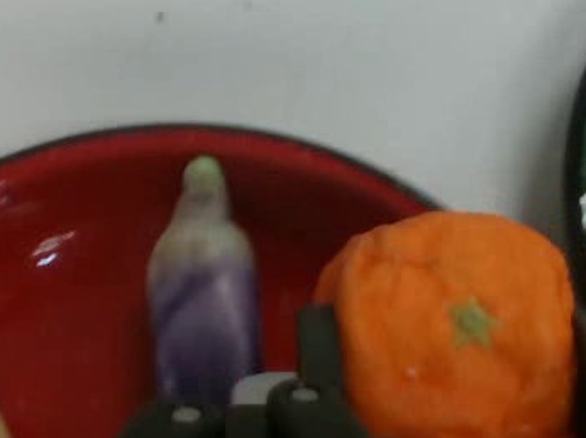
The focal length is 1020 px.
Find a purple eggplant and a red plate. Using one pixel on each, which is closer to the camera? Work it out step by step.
Purple eggplant: at (202, 276), depth ≈ 26.2 cm
Red plate: at (5, 279), depth ≈ 30.0 cm
Compare the depths: 26.2 < 30.0
Answer: purple eggplant
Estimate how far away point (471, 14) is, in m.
0.321
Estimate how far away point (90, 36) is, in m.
0.342
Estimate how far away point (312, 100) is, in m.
0.319
